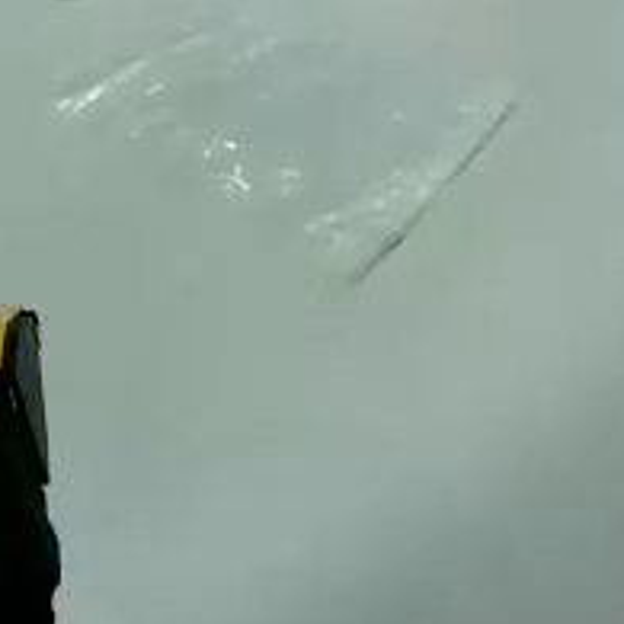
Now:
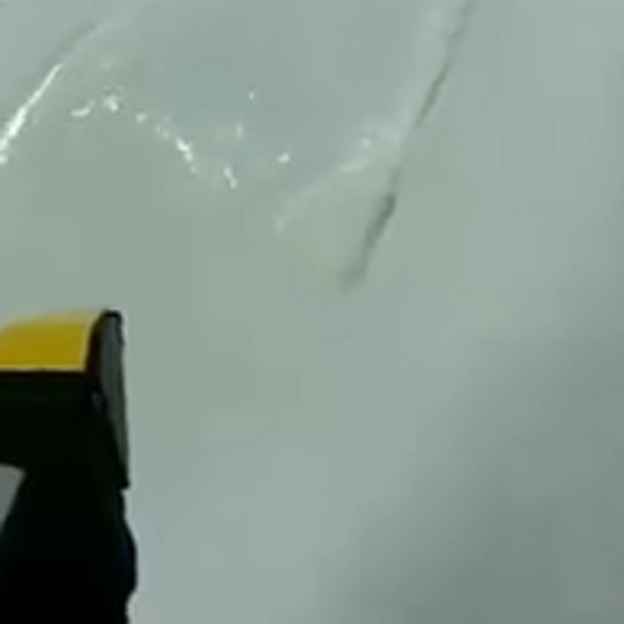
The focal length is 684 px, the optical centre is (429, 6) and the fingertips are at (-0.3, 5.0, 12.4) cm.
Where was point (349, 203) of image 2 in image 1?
[364, 235]
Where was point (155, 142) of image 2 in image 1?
[211, 145]
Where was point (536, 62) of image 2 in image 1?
[553, 167]
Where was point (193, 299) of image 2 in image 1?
[204, 283]
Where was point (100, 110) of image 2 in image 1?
[171, 106]
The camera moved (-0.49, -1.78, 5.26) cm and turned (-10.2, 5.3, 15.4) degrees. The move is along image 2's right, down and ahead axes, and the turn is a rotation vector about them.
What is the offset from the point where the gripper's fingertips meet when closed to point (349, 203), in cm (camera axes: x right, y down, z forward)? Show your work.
In image 1: (364, 235)
Lens distortion: small
With the camera's turn undone = (364, 235) rotated by (10.2, -5.3, -15.4) degrees = (350, 125)
Disparity in y = 125 - 203 = -78 px
Pixels from centre = 125 - 6 = 119 px
Depth = (focal length * move down - pixels from centre * move ahead) / disparity = (684 * (-1.78) - 119 * 5.26) / (-78) = (-1217.52 - 625.94) / (-78) = -1843.46 / (-78) = 23.6 cm
Right of the camera ≈ -2.9 cm
Down from the camera ≈ 7.1 cm
From the fingertips = (right, down, depth) - fingertips = (-2.9, 7.1, 23.6) - (-0.3, 5.0, 12.4) = (-2.6, 2.1, 11.2) cm
Between the fingers? no
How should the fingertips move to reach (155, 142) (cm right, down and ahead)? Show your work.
In image 1: (211, 145)
Lens distortion: significant, but it mostly cancels in the depth
With the camera's turn undone = (211, 145) rotated by (10.2, -5.3, -15.4) degrees = (176, 86)
Disparity in y = 86 - 142 = -56 px
Pixels from centre = 86 - 6 = 80 px
Depth = (focal length * move down - pixels from centre * move ahead) / disparity = (684 * (-1.78) - 80 * 5.26) / (-56) = (-1217.52 - 420.8) / (-56) = -1638.32 / (-56) = 29.3 cm
Right of the camera ≈ -12.6 cm
Down from the camera ≈ 6.3 cm
From the fingertips = (right, down, depth) - fingertips = (-12.6, 6.3, 29.3) - (-0.3, 5.0, 12.4) = (-12.3, 1.3, 16.9) cm
Between the fingers? no
